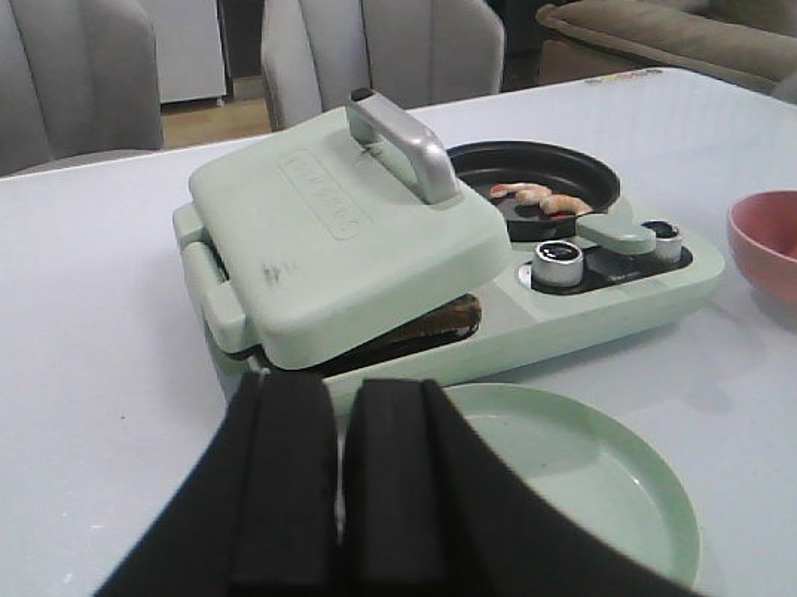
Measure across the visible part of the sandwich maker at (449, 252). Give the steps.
Physical span ~ 17.4 cm
Edge pixels: (411, 116), (483, 374)
Span in pixels = sqrt((483 - 411)**2 + (374 - 116)**2) = 268 px
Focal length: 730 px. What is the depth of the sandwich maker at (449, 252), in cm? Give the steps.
Distance = focal length * physical span / span in pixels = 730 * 17.4 / 268 = 47.4 cm
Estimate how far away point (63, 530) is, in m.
0.408
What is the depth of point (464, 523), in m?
0.076
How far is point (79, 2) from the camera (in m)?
1.586
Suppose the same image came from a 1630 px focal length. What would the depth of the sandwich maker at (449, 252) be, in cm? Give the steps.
Distance = focal length * physical span / span in pixels = 1630 * 17.4 / 268 = 105.8 cm
